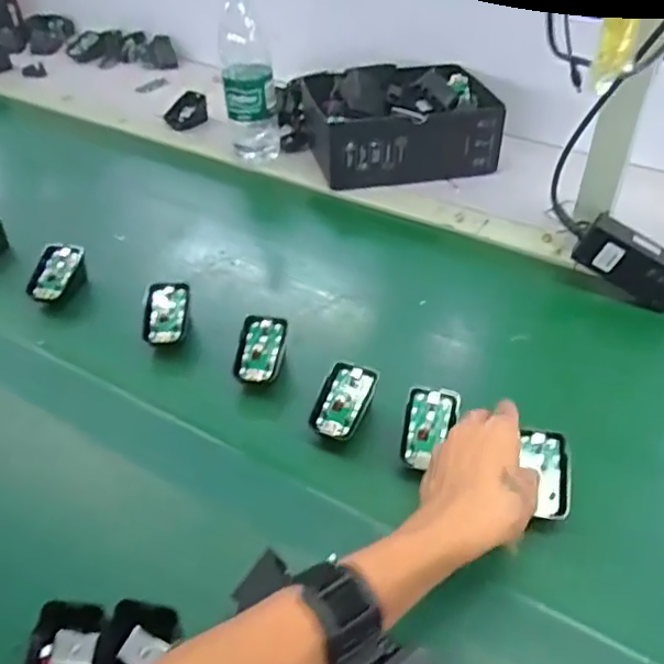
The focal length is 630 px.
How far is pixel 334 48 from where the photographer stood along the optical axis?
3.904ft

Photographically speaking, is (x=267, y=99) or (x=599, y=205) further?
(x=267, y=99)

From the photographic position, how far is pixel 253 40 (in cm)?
83.5

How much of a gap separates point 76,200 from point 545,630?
2.424ft

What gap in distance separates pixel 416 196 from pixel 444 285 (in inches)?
5.35

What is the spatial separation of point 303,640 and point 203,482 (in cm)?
59.5

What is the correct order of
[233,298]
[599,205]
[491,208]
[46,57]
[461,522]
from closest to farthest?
[461,522], [599,205], [233,298], [491,208], [46,57]

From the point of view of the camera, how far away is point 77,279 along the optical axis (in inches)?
27.73

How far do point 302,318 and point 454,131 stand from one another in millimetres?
354

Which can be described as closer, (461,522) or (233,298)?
(461,522)

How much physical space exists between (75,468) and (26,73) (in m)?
0.851

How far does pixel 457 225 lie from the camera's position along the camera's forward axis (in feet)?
2.550

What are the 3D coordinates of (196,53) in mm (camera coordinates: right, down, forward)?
(-259, -533, 1255)

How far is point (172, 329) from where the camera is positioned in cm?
63.1

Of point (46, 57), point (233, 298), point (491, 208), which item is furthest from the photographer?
point (46, 57)

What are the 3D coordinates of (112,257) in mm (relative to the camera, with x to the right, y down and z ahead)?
(-251, -84, 742)

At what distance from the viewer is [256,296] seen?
743 millimetres

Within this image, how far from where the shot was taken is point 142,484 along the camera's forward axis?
806 mm

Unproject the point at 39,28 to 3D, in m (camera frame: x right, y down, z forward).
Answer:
(-0.574, -0.596, 1.306)

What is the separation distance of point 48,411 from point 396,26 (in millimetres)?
924

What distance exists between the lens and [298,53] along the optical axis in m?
1.176

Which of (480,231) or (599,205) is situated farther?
(480,231)

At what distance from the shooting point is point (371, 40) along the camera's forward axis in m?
1.194
